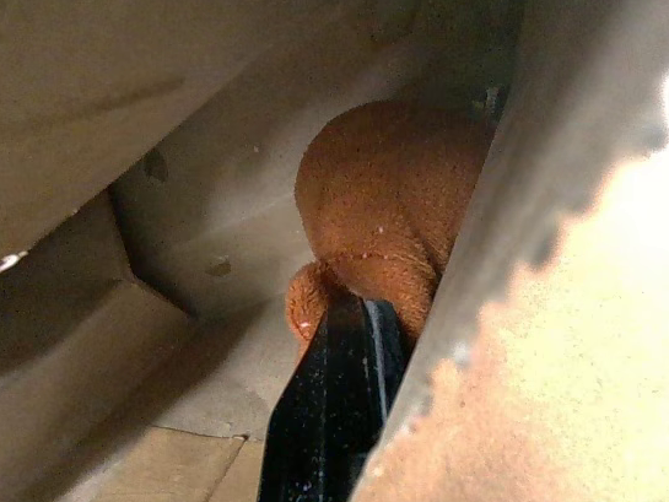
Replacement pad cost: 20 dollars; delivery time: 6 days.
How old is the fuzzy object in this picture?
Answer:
The photo can't show how old the fuzzy object is.
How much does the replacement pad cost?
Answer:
The replacement pad costs 20 dollars.
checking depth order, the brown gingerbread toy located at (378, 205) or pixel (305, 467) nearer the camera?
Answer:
It's pixel (305, 467).
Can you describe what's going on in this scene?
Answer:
A black gripper finger is reaching up against a soft, fuzzy, orange-brown object. Dull brown and grey surfaces surround it, and a brightly lit surface with a ragged edge fills the lower right.
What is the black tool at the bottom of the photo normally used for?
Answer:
It looks like part of a gripper, which is normally used for grasping and picking things up.
